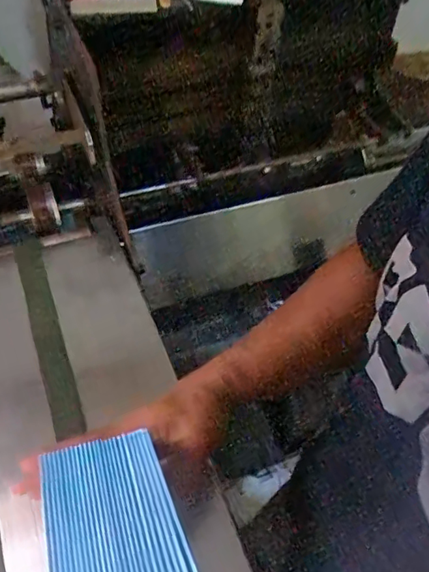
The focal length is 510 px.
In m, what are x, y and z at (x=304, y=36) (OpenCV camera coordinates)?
(0.131, -0.363, 0.774)

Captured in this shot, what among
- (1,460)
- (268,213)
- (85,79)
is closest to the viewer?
(85,79)

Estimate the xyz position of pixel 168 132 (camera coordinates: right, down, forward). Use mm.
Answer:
(-64, -212, 719)

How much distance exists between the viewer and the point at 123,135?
26.44 inches

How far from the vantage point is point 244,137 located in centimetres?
80.5

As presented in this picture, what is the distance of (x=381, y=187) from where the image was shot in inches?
37.41

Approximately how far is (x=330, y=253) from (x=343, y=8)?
1.330 ft

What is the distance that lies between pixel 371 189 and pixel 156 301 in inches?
17.27

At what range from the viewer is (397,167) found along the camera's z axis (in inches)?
36.83

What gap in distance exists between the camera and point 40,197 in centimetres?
68.1

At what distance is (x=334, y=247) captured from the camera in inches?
39.14

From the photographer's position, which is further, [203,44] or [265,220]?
[265,220]

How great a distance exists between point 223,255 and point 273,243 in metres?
0.096

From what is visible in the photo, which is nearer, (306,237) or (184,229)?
(184,229)

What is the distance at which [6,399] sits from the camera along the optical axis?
2.566 feet

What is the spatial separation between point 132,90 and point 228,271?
1.271 ft

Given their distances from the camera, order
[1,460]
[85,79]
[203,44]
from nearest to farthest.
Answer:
[85,79]
[203,44]
[1,460]

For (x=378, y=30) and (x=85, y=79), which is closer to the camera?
(x=85, y=79)

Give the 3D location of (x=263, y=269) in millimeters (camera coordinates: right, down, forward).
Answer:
(92, -30, 970)

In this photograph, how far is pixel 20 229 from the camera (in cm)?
67.8

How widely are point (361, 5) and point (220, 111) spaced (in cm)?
27.2

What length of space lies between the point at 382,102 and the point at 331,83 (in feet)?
0.341

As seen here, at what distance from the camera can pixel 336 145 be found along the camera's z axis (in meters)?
0.884
